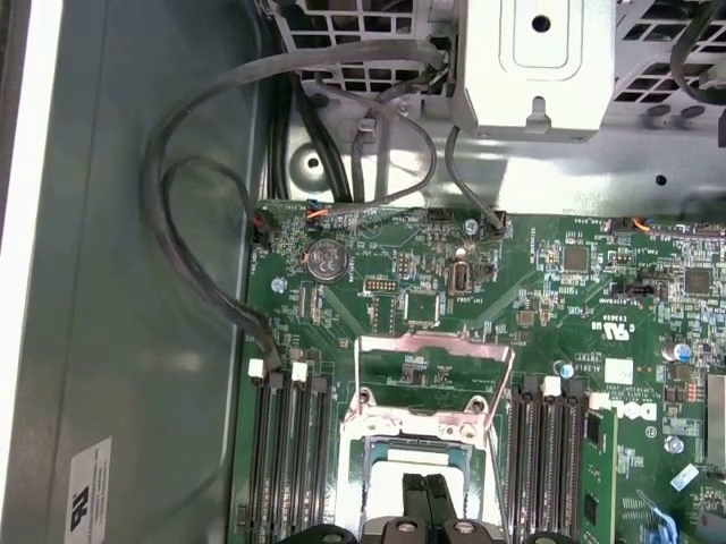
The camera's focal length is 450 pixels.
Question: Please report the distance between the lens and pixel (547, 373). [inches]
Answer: 8.7 inches.

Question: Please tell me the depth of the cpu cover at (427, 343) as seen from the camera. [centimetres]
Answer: 21.7 centimetres.

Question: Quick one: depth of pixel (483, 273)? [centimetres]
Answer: 22.0 centimetres.

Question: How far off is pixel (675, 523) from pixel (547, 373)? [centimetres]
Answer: 8.8 centimetres.

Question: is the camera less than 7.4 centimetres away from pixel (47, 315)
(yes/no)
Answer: No.

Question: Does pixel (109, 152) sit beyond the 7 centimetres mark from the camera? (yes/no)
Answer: Yes.

